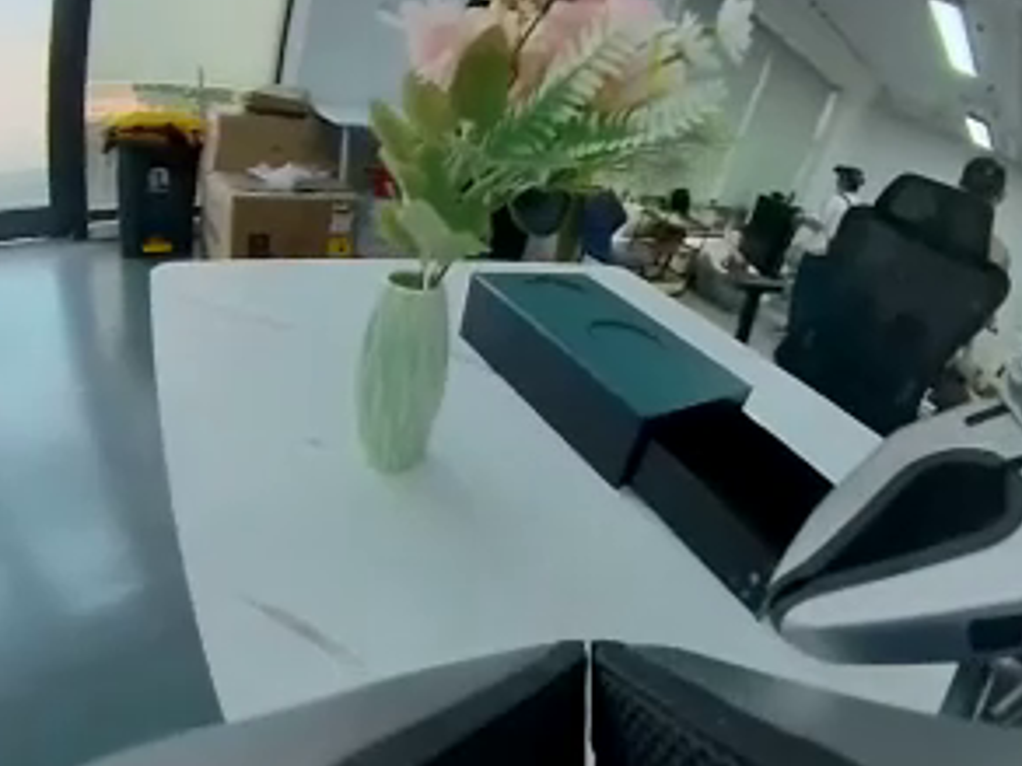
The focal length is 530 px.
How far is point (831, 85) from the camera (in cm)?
452.6
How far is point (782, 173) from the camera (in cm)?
489.3
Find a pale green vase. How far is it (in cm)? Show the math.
Location: (400, 372)
Endpoints: (357, 365), (447, 376)
Apparent size = √((447 - 357)² + (376 - 365)²) = 91 px
Actual size ≈ 5.3 cm
Distance = focal length × actual size / apparent size = 530 × 5.3 / 91 = 30.9 cm
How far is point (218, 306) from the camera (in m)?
0.43
